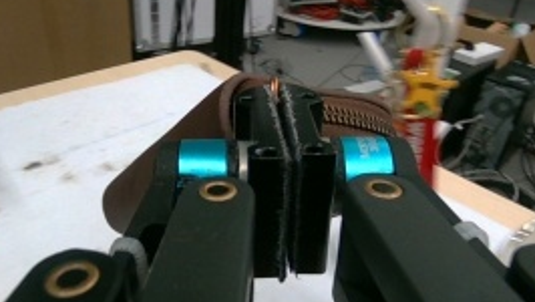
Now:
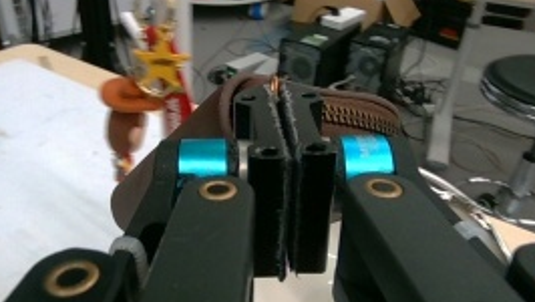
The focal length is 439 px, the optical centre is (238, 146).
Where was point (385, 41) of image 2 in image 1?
[524, 82]
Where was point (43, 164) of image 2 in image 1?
hidden
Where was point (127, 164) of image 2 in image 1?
hidden
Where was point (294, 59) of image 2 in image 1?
hidden
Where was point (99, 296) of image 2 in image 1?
on the gripper
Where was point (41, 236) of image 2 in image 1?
hidden
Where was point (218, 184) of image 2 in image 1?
on the gripper
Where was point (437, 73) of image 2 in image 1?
out of view
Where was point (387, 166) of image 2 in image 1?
on the gripper
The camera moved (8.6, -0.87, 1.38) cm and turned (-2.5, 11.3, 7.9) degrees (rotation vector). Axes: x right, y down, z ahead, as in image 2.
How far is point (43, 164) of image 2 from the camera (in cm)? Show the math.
In image 1: hidden, so can't triangulate
Estimated depth ≈ 41.6 cm
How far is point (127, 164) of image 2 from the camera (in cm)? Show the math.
In image 1: hidden, so can't triangulate
Estimated depth ≈ 27.8 cm
